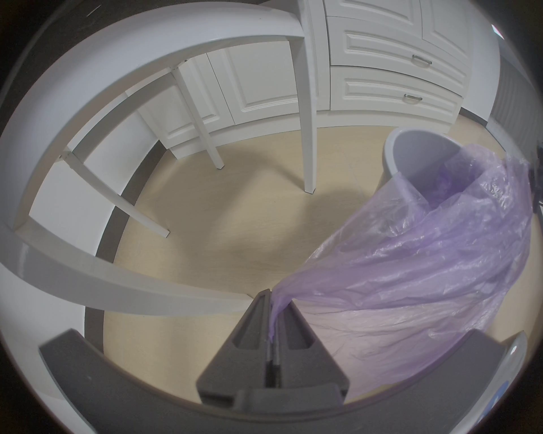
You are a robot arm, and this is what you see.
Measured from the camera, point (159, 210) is 51.8 centimeters away.
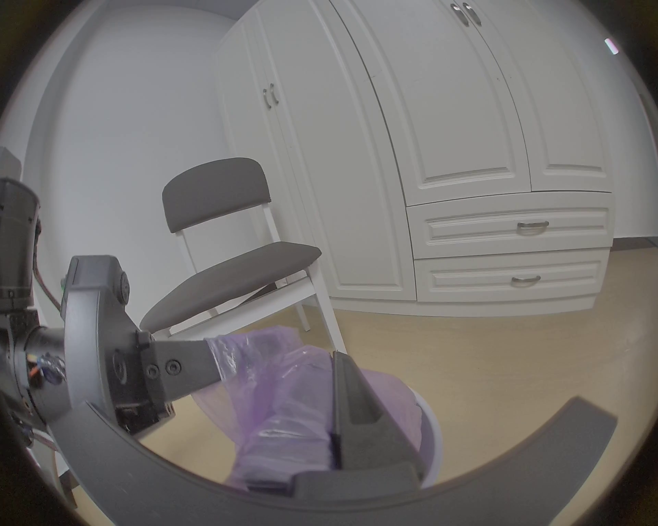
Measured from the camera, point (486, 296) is 49.1 centimeters away.
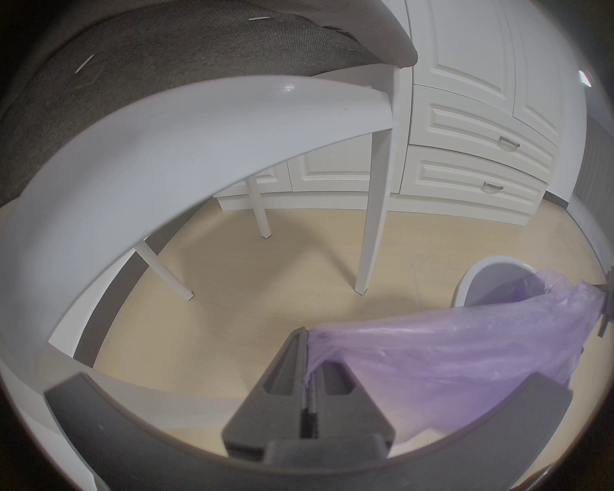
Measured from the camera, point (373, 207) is 22.5 centimeters away.
